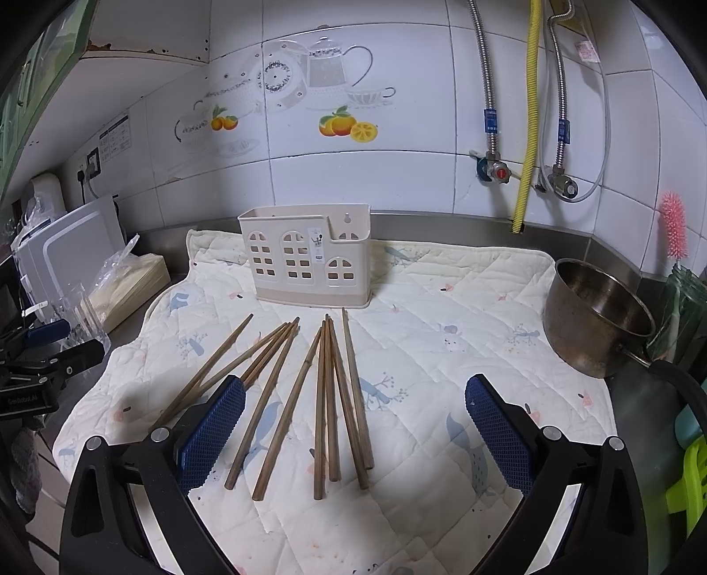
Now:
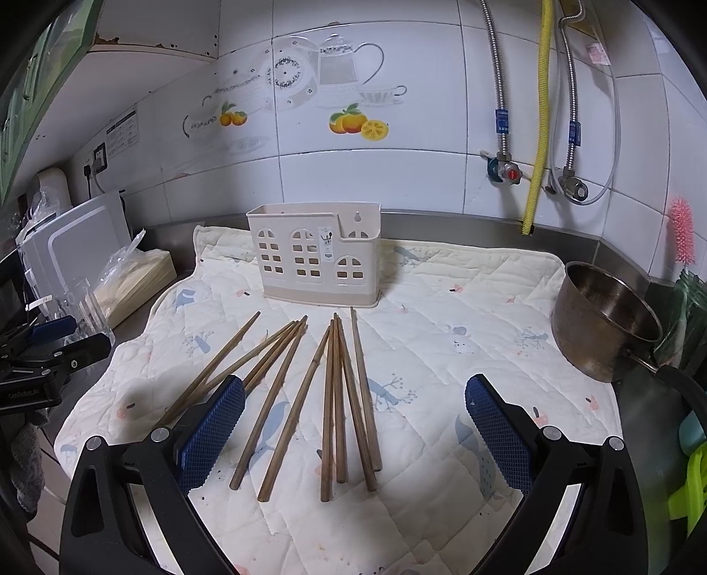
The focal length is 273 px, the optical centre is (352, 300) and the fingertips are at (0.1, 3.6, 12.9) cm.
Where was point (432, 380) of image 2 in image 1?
[423, 378]
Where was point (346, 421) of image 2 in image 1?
[338, 420]
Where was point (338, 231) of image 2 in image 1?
[328, 233]
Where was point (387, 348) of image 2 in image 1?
[378, 347]
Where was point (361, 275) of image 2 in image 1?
[351, 276]
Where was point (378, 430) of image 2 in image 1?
[370, 428]
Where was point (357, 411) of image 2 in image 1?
[349, 411]
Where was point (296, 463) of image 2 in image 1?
[289, 462]
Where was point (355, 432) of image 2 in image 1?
[347, 431]
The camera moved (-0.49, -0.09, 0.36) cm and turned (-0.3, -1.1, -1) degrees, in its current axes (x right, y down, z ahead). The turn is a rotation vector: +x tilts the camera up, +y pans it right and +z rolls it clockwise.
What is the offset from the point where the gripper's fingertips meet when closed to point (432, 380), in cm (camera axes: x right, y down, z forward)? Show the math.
Match in image 1: (423, 378)
Lens distortion: small
With the camera's turn undone = (423, 378) rotated by (0.3, 1.1, 1) degrees = (427, 378)
Parallax in x = 427 − 432 = -5 px, too small to triangulate
Estimated depth ≈ 28.1 cm
Right of the camera ≈ 8.8 cm
Down from the camera ≈ 8.7 cm
From the fingertips = (right, down, depth) − fingertips = (8.8, 8.7, 28.1) − (0.1, 3.6, 12.9) = (8.7, 5.1, 15.2) cm
Between the fingers? no
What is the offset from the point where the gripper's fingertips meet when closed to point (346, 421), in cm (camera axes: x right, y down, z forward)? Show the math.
Match in image 1: (338, 420)
Lens distortion: small
With the camera's turn undone = (338, 420) rotated by (0.3, 1.1, 1) degrees = (341, 418)
Parallax in x = 341 − 346 = -5 px, too small to triangulate
Estimated depth ≈ 24.6 cm
Right of the camera ≈ -0.6 cm
Down from the camera ≈ 11.7 cm
From the fingertips = (right, down, depth) − fingertips = (-0.6, 11.7, 24.6) − (0.1, 3.6, 12.9) = (-0.7, 8.1, 11.7) cm
Between the fingers? no
